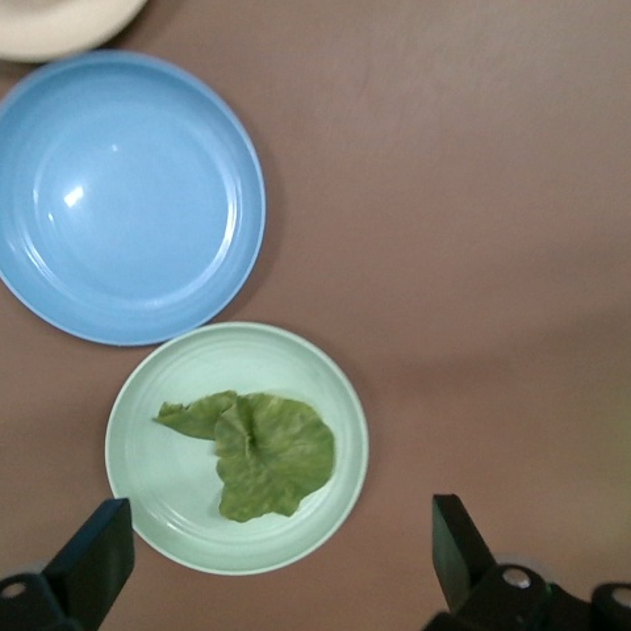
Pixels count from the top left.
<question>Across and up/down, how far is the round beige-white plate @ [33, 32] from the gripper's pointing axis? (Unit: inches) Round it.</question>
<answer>7 in to the left and 9 in up</answer>
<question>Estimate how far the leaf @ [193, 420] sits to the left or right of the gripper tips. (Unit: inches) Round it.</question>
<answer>3 in to the left</answer>
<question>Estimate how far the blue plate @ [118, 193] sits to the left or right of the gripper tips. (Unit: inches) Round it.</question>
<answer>5 in to the left</answer>
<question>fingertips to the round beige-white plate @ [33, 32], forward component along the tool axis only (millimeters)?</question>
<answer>190 mm</answer>
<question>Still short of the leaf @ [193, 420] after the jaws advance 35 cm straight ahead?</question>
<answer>no</answer>
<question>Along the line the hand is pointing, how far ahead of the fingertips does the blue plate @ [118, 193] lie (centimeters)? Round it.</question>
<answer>20 cm</answer>
